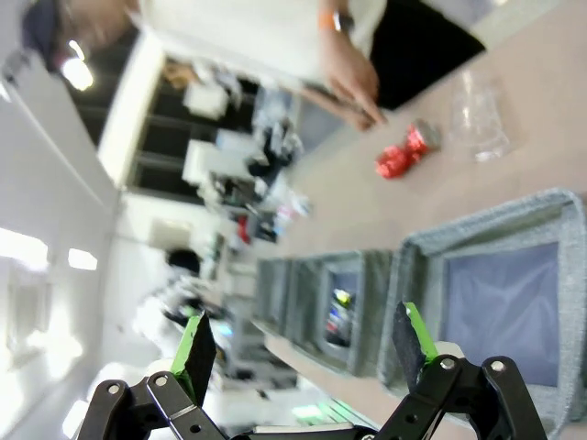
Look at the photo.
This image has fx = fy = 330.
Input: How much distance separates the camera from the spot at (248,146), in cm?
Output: 400 cm.
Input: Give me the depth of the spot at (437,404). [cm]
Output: 7 cm.
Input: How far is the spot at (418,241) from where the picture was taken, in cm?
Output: 43 cm.
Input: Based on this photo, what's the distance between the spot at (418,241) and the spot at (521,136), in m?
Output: 0.20 m.
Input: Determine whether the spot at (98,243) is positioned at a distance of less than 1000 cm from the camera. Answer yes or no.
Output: Yes.
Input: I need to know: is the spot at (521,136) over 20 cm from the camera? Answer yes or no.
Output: Yes.
